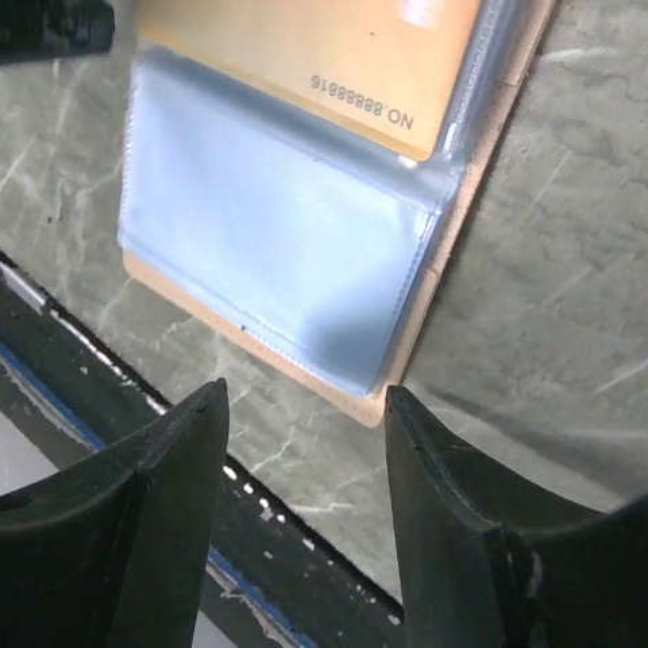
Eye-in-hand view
does the gripper need to shift left to line up with the gold card
A: Yes B: No
B: No
Along the approach vector, what's the offset from the TCP to the gold card?
A: 6.7 cm B: 29.9 cm C: 3.2 cm D: 14.1 cm
C: 3.2 cm
